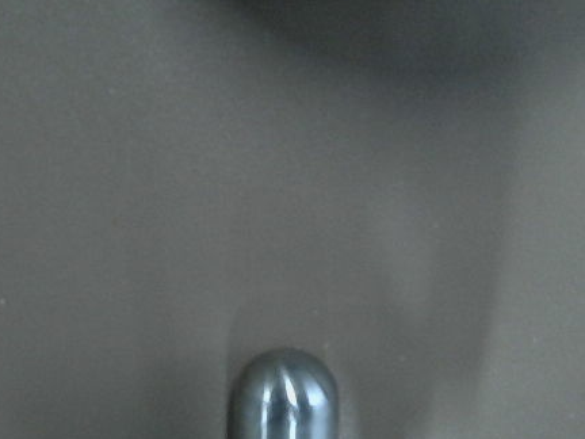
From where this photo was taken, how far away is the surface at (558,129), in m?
0.157 m
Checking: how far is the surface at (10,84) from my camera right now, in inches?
5.5 in
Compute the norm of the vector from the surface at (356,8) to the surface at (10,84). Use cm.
8.1 cm
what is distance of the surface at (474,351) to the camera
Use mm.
164 mm
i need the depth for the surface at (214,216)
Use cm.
15.0 cm
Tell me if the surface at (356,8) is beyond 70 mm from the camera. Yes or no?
Yes
